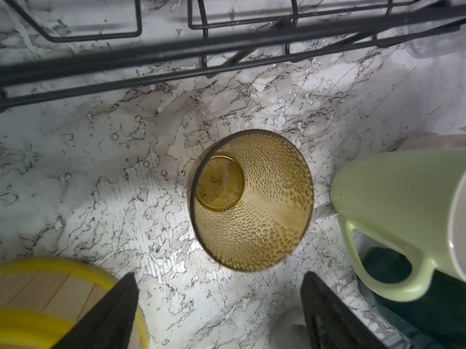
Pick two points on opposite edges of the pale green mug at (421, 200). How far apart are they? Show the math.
True span: about 9.3 cm
Edge pixels: (419, 150), (426, 291)
Span in the image = sqrt((426 - 419)^2 + (291 - 150)^2) = 141 px
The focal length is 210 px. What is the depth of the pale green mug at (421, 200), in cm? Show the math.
Depth = focal length * true span / span in the image = 210 * 9.3 / 141 = 13.9 cm
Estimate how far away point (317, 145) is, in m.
0.217
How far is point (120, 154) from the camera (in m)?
0.168
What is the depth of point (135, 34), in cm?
16.5
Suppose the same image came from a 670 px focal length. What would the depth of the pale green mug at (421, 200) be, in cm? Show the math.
Depth = focal length * true span / span in the image = 670 * 9.3 / 141 = 44.2 cm
